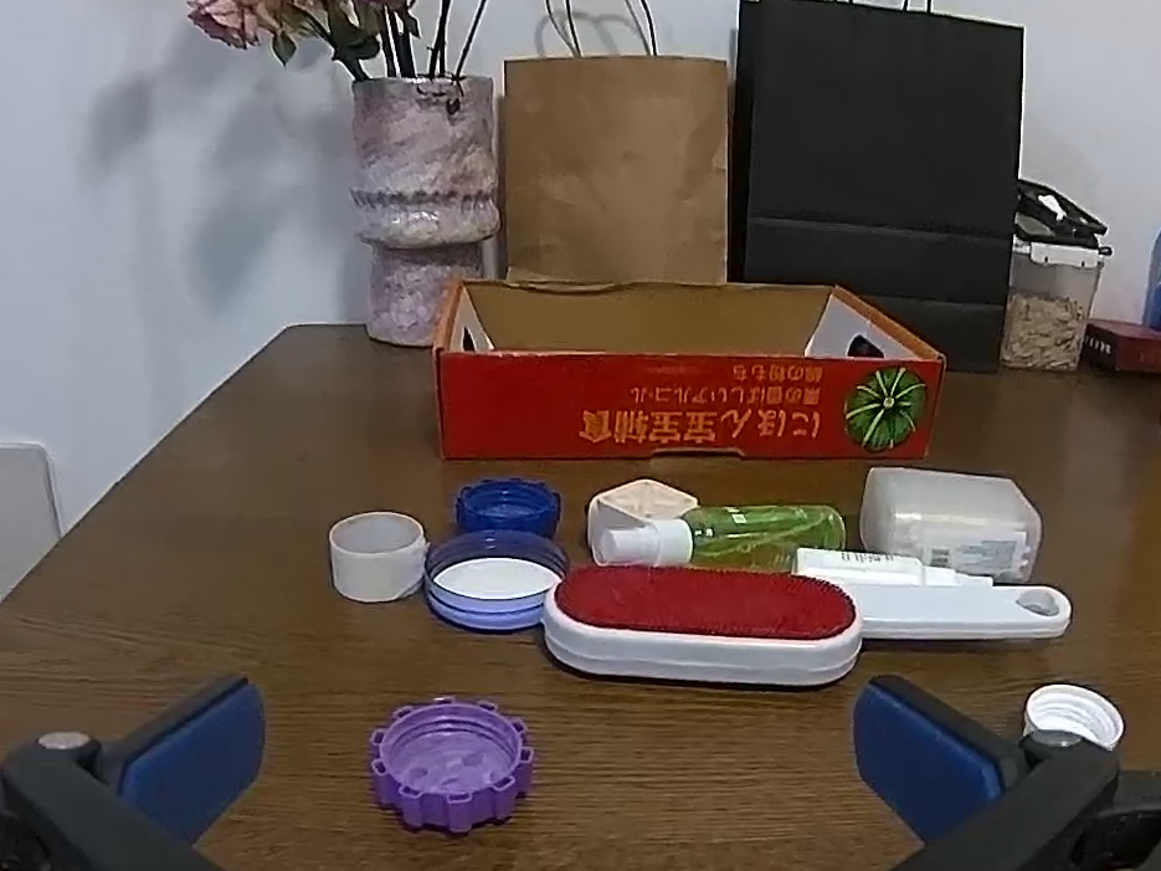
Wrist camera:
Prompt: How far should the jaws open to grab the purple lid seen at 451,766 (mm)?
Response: 54 mm.

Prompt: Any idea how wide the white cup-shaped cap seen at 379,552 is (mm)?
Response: 45 mm.

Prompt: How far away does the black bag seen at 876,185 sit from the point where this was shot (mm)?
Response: 754 mm.

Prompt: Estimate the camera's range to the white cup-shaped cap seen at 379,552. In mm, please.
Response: 439 mm.

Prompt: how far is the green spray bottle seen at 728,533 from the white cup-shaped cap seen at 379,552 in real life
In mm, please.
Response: 165 mm.

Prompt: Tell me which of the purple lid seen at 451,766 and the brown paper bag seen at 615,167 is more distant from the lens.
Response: The brown paper bag.

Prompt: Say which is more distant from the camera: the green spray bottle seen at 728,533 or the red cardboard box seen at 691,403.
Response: The red cardboard box.

